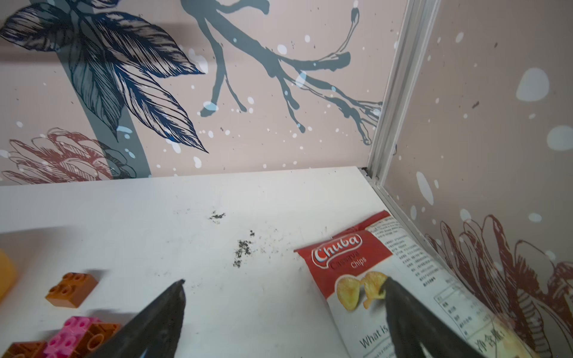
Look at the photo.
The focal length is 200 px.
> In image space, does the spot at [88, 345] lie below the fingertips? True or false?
True.
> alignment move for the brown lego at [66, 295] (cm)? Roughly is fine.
Left: 27 cm / down: 14 cm.
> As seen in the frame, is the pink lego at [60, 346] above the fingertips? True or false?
False.
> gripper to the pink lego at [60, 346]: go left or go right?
Left.
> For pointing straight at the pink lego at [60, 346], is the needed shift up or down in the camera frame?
Down.
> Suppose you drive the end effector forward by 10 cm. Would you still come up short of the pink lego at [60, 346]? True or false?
False.
